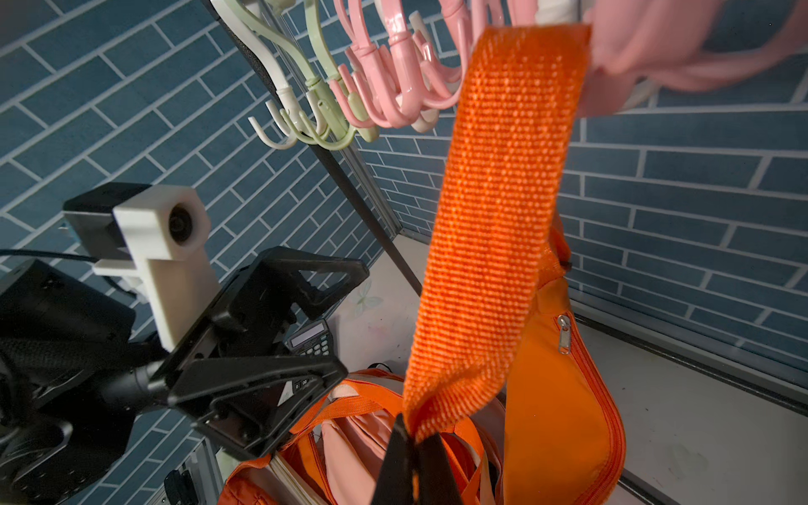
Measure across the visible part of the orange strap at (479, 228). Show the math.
Real size ≈ 2.9 cm
Edge pixels: (435, 219), (548, 243)
Size in pixels = √((548 − 435)² + (243 − 219)²) = 116 px
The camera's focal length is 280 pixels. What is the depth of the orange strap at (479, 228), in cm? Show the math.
Distance = focal length × real size ÷ size in pixels = 280 × 2.9 ÷ 116 = 7.0 cm
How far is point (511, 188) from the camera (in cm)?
6.8
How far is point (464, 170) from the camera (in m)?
0.07
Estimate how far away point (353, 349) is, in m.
0.69
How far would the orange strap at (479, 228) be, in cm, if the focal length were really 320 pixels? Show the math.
Distance = focal length × real size ÷ size in pixels = 320 × 2.9 ÷ 116 = 8.0 cm
